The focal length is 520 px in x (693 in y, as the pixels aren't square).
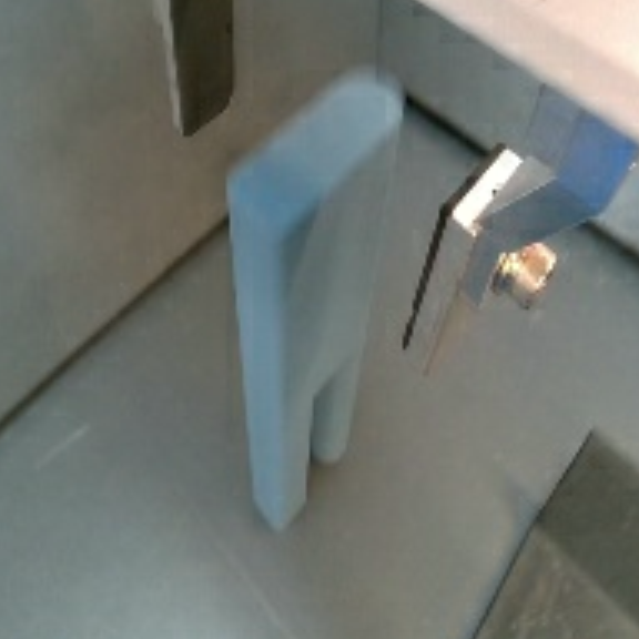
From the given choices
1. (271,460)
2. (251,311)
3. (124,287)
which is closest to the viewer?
(251,311)

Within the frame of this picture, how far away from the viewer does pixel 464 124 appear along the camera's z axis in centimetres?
35.5

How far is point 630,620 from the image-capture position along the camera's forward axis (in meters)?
0.226

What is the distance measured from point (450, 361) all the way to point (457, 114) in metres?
0.141

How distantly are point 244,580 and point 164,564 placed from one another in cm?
3.6

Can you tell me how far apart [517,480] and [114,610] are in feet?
0.624

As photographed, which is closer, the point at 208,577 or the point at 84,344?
the point at 208,577

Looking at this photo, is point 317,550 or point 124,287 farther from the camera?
point 124,287

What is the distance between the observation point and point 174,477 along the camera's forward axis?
0.246 m

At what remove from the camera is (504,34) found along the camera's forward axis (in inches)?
2.76

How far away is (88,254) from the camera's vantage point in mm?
266

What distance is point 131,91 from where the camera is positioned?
0.904 feet

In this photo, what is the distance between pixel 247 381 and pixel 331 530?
0.093 m

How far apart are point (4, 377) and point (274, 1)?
9.04 inches

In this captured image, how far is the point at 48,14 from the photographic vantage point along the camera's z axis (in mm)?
249

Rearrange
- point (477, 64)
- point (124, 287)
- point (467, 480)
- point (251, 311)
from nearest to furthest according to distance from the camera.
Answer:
point (251, 311)
point (467, 480)
point (124, 287)
point (477, 64)

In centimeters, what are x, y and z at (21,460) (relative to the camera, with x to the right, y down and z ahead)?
(-14.7, 5.3, 24.4)

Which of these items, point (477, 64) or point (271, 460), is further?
point (477, 64)

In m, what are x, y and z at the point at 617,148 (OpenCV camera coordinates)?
(0.045, -0.019, 0.082)

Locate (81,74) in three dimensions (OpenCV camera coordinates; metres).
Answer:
(-0.124, -0.096, 0.260)

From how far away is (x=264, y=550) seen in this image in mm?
234

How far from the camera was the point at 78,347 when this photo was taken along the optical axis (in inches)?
10.48

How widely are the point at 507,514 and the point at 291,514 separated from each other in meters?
0.100
